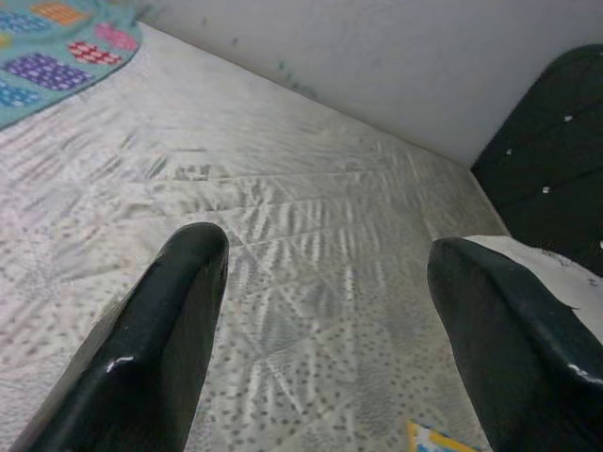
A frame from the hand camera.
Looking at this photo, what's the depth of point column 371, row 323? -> Point column 371, row 323 sits about 63.1 cm away.
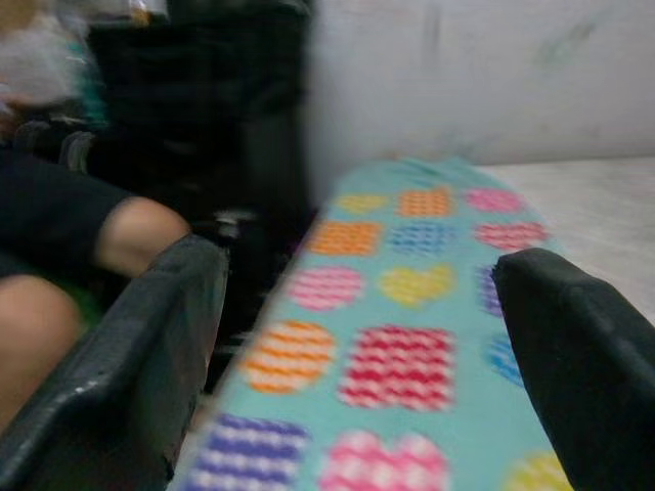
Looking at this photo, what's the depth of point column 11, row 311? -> Point column 11, row 311 sits about 47.3 cm away.
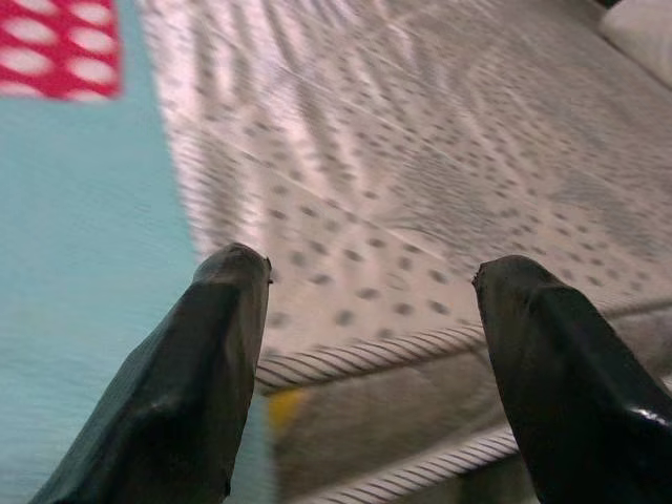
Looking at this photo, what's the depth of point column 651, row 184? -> Point column 651, row 184 sits about 39.1 cm away.
